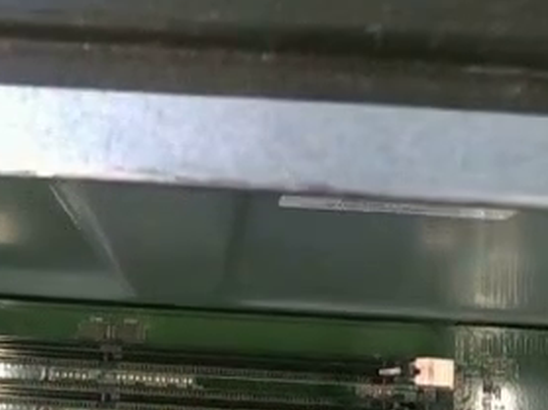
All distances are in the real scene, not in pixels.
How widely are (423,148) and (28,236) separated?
4.15 inches

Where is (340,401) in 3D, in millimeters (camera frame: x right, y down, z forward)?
(17, 50, 195)

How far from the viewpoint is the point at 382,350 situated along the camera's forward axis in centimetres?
19.9

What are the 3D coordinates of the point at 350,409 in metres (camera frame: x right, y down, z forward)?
(0.019, 0.052, 0.195)

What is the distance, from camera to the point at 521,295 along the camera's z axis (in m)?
0.165

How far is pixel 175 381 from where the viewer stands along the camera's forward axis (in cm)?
19.3

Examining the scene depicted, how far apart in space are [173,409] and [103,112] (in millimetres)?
149

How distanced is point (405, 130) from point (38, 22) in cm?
2.7

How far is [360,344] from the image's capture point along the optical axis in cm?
19.9

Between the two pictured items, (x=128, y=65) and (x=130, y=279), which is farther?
(x=130, y=279)

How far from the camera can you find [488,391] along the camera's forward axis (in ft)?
0.662

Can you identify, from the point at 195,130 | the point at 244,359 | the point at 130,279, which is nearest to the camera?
the point at 195,130

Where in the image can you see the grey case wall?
[169, 197]

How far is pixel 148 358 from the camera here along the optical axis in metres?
0.194

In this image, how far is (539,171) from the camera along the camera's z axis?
5.7cm

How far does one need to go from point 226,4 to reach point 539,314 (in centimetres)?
14.9

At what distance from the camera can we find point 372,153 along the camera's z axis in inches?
2.19

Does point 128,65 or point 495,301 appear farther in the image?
point 495,301
